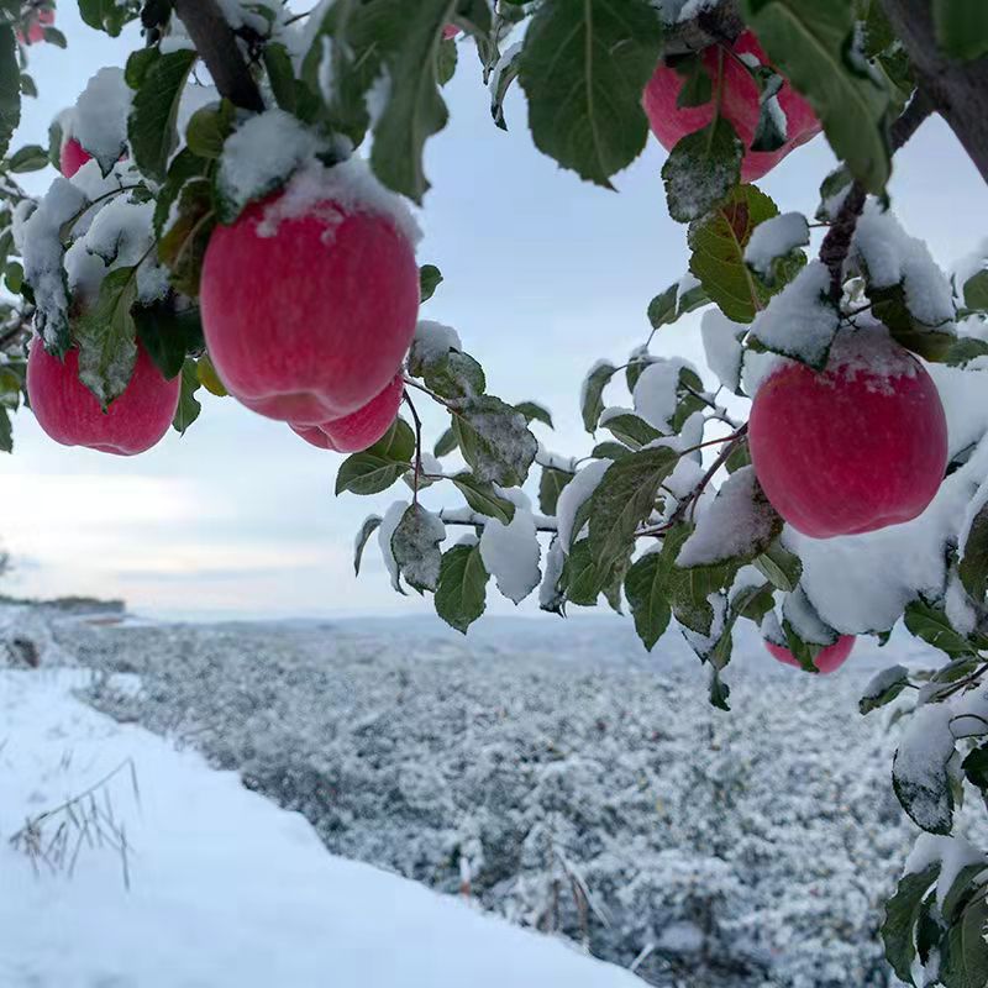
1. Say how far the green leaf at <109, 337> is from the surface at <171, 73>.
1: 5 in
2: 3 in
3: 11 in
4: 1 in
1
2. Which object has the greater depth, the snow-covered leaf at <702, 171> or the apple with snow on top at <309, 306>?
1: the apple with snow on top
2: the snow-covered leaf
2
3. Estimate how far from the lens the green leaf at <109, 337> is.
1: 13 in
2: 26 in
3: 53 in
2
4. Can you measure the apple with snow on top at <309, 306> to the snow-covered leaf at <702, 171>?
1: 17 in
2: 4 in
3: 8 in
3
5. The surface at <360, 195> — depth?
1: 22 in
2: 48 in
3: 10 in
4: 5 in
1
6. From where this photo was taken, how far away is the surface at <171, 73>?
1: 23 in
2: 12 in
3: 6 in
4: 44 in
1
